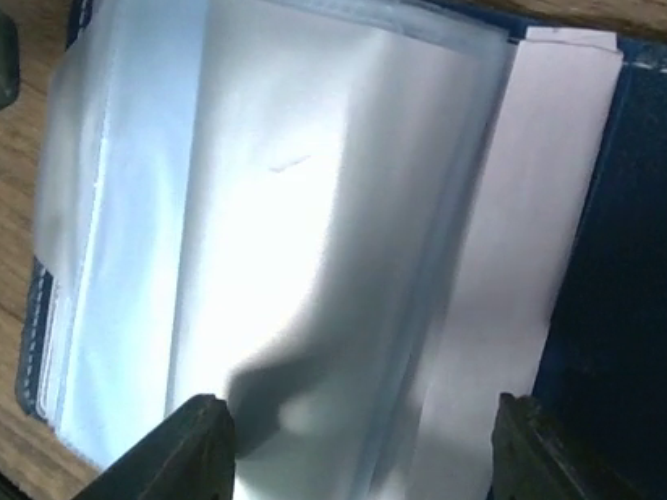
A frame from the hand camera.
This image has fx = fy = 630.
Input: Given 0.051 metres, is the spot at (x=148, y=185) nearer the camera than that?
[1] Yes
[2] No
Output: [2] No
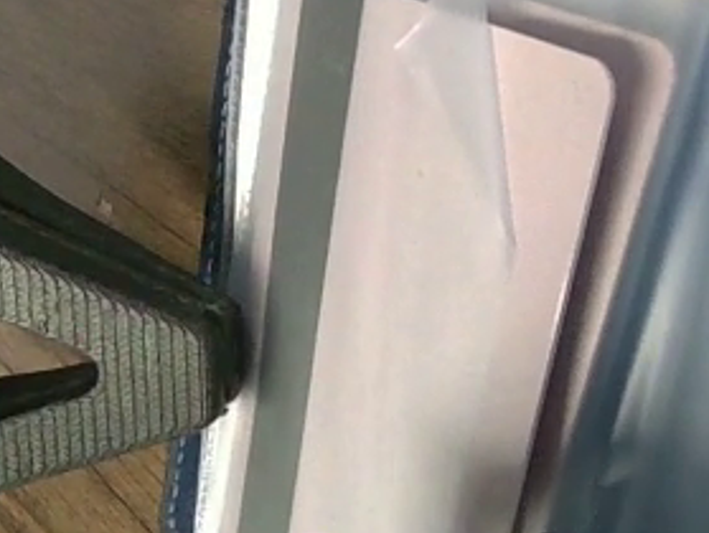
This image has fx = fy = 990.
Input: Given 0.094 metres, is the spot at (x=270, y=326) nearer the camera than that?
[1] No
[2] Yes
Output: [1] No
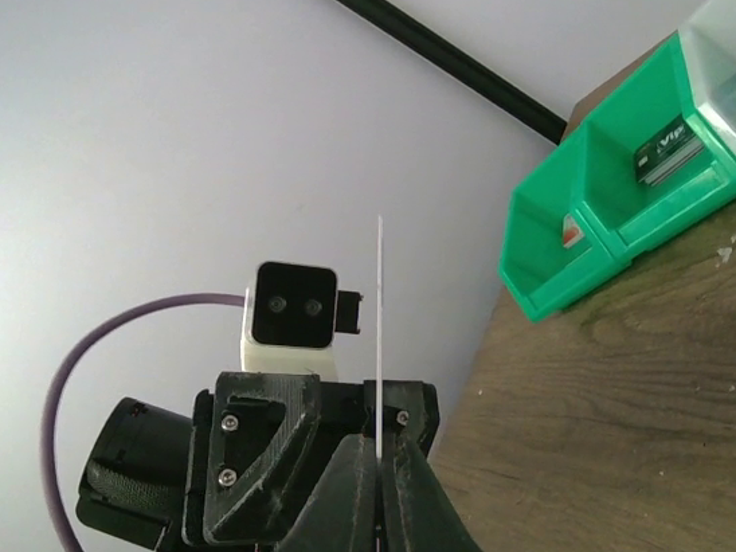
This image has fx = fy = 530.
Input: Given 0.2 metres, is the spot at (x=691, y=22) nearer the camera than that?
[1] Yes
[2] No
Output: [2] No
